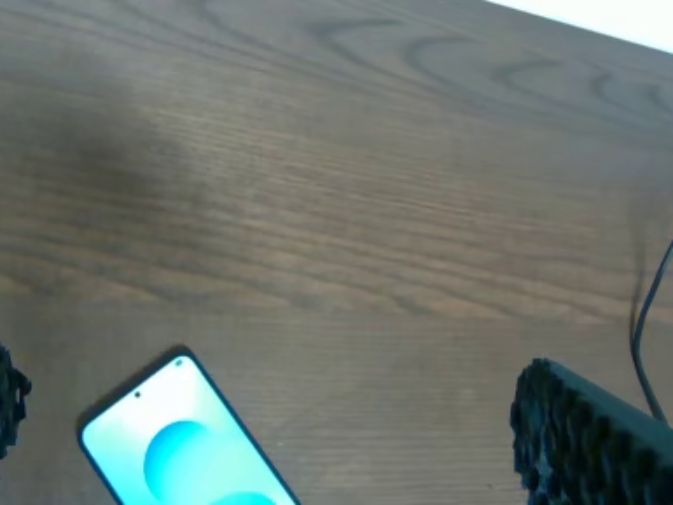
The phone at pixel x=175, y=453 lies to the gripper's left.
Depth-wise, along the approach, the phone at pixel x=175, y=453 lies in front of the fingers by 14.0 cm.
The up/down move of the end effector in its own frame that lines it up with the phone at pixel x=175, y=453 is 18.8 cm down.
